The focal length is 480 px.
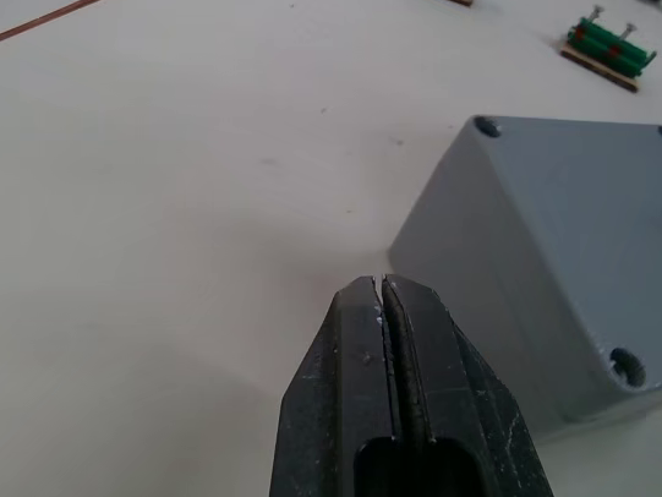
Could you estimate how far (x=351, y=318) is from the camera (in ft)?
0.25

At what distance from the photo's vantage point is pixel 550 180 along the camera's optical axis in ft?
0.36

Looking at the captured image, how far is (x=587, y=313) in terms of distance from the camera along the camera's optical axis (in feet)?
0.30

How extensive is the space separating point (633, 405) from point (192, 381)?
9.8 cm

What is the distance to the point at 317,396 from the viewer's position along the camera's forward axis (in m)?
0.07

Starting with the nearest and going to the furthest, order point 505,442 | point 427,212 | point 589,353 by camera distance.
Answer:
point 505,442, point 589,353, point 427,212

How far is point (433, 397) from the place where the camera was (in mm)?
62

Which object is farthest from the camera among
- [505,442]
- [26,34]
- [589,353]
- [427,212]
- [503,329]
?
[26,34]

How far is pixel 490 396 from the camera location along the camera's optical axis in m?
0.07

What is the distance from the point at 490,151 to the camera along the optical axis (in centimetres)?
11.1

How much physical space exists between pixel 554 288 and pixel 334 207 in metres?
0.08

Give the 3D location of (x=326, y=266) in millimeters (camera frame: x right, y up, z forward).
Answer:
(-1, -5, 147)

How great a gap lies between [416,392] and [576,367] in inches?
1.82

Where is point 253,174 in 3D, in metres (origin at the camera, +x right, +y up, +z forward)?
(-0.025, 0.024, 0.159)

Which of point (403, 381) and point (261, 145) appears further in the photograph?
point (261, 145)

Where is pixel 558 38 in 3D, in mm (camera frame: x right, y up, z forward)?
(136, 126, 286)

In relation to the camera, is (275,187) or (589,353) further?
(275,187)

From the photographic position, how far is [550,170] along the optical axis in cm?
11.4

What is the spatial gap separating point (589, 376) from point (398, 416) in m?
0.05

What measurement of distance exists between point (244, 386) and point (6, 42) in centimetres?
14.2

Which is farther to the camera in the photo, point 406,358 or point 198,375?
point 198,375

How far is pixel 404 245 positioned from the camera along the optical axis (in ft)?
0.48

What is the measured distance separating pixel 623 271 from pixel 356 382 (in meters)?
0.07
